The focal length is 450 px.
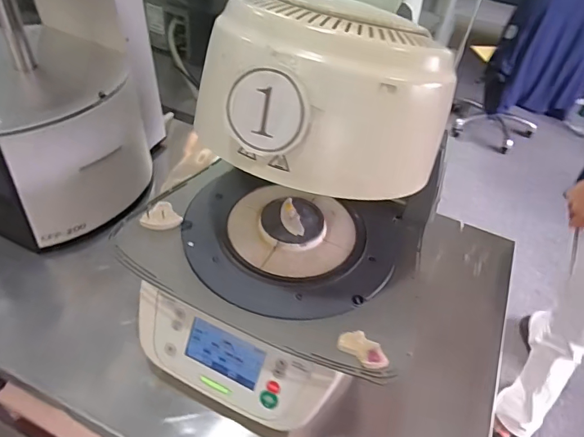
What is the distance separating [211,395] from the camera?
0.538 m

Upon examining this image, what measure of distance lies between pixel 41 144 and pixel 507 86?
6.889ft

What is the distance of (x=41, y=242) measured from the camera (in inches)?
27.88

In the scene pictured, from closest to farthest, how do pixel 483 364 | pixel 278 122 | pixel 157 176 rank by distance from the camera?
pixel 278 122 → pixel 483 364 → pixel 157 176

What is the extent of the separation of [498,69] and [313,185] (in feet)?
6.641

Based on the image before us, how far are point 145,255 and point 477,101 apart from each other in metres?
2.504

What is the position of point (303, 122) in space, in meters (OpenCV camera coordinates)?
(0.010, -0.082, 0.380)

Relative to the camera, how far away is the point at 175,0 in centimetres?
111.5

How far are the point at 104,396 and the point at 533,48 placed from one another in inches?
87.18

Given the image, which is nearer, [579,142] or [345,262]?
[345,262]

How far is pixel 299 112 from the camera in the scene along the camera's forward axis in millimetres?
378

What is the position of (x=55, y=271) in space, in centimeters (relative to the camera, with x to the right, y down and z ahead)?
(-37.2, 8.3, 70.6)

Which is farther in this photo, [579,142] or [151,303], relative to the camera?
[579,142]

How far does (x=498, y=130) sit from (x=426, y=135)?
2.314m

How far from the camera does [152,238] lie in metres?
0.556

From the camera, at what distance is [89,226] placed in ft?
2.420

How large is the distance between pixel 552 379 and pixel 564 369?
4.5 cm

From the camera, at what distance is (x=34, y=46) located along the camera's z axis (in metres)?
0.750

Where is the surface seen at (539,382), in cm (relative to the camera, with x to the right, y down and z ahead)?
(68.3, 45.2, 123.5)

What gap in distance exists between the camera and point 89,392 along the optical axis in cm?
64.1

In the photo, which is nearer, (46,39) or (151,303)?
(151,303)

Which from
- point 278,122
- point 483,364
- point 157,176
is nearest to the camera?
point 278,122

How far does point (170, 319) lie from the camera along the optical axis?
54.5 cm
